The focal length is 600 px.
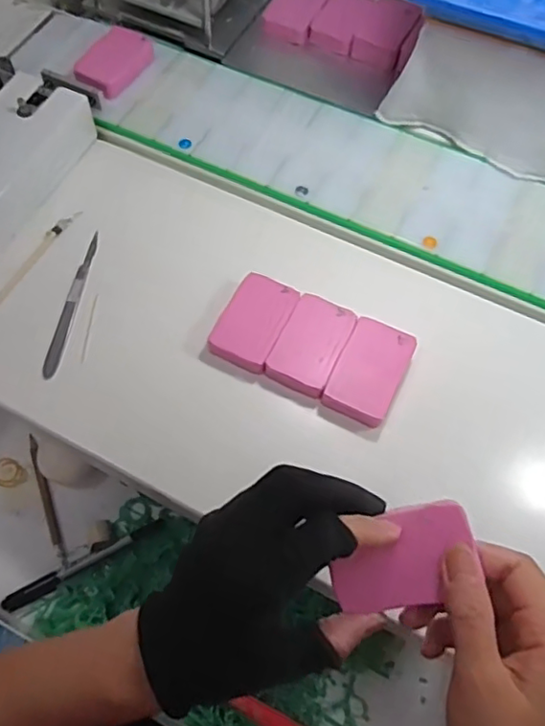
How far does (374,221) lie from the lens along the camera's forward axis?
19.81 inches

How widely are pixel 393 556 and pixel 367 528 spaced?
1.21 inches

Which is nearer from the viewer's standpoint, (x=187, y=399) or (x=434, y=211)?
(x=187, y=399)

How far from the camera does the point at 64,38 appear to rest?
24.14 inches

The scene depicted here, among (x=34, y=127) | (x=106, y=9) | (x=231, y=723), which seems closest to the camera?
(x=231, y=723)

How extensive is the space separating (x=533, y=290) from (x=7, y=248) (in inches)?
16.50

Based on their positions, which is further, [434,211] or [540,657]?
[434,211]

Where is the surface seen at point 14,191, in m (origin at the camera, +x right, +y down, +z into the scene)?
(-0.208, -0.138, 0.468)

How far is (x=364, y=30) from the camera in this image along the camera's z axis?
1.947ft

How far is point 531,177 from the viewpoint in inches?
20.82

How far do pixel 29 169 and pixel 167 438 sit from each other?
246 mm

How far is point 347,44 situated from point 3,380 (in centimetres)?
45.4

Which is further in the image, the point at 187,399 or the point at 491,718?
the point at 187,399

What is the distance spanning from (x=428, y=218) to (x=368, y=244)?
54mm

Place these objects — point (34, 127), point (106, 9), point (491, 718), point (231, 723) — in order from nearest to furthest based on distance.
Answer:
point (491, 718), point (231, 723), point (34, 127), point (106, 9)

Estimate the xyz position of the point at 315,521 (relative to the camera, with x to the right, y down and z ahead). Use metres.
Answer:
(0.019, 0.072, 0.275)

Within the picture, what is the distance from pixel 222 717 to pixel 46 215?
16.45 inches

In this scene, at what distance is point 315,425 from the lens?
440 mm

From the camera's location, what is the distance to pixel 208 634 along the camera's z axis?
0.932 feet

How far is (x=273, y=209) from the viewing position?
50.3 cm

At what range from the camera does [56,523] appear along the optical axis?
50.0cm

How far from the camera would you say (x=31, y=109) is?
49.5 cm

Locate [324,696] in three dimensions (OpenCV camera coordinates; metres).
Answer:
(0.037, 0.249, 0.451)
